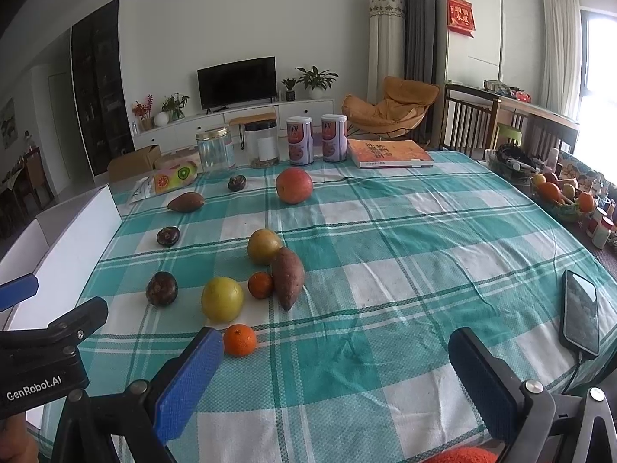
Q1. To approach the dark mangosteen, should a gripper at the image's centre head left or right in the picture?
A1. left

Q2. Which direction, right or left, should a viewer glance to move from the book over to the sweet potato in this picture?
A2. left

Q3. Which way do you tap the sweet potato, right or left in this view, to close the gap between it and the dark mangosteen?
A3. left

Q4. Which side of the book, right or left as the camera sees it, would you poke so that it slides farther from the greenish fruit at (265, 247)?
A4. left

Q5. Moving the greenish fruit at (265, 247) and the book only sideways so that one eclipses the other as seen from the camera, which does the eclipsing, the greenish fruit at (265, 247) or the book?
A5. the greenish fruit

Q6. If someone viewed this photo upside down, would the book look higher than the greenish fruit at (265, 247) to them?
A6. no

